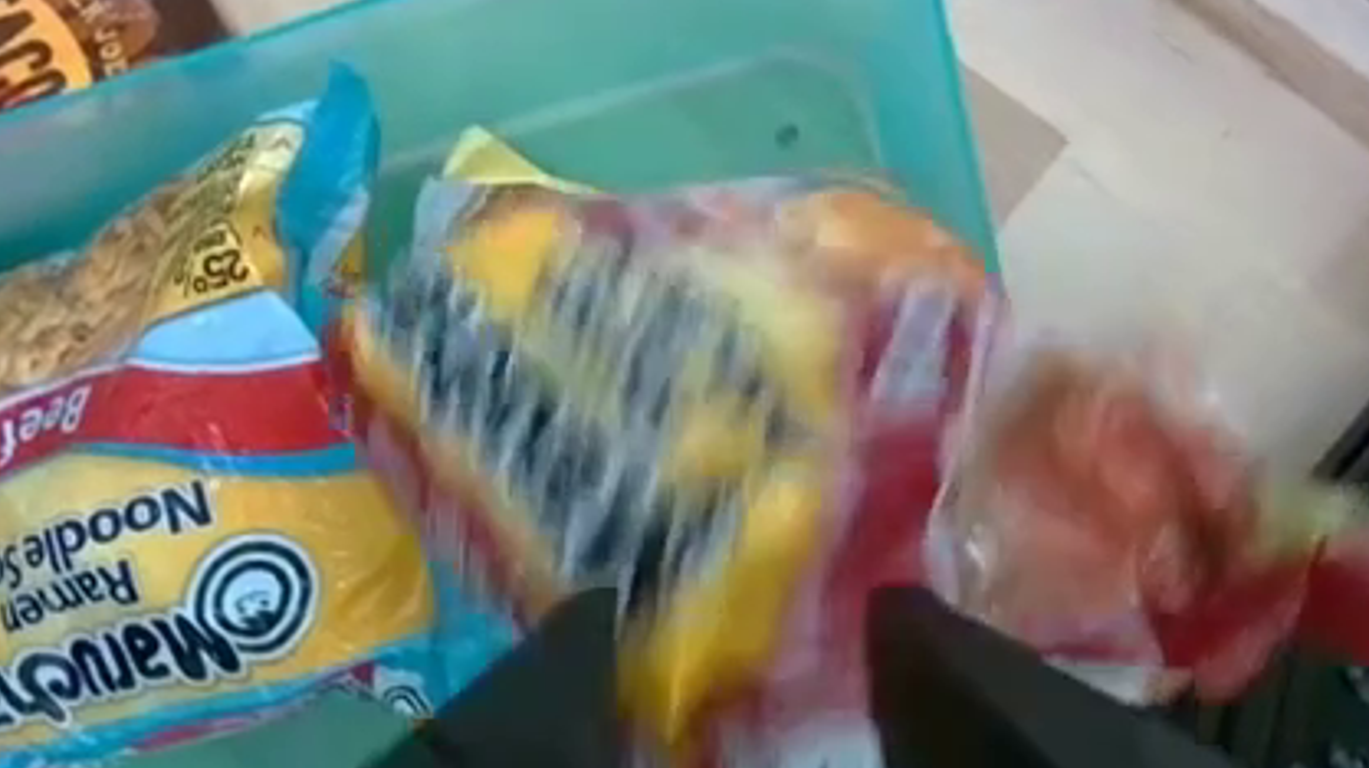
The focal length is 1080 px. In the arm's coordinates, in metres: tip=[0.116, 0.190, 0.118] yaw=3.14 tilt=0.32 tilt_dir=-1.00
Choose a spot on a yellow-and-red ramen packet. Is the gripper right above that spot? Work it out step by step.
Yellow-and-red ramen packet: at (142, 536)
Where the gripper would land: (772, 635)
Gap right in the image ≈ -0.117 m
Gap up in the image ≈ -0.002 m
Image right, in the arm's axes = (cos(yaw), sin(yaw)) = (cos(3.14), sin(3.14)) = (-1.000, 0.002)
Image up, in the arm's axes = (-sin(yaw), cos(yaw)) = (-0.002, -1.000)
Move = gap right × image right + gap up × image up = -0.117 × (-1.000, 0.002) + (-0.002) × (-0.002, -1.000) = (0.117, 0.002) m
Goal = tip + move = (0.116, 0.190) + (0.117, 0.002) = (0.233, 0.192) m
Length of the move = √(0.117² + 0.002²) = 0.117 m
Lined up (within 0.02 m)? 0.117 ≥ 0.02, so no
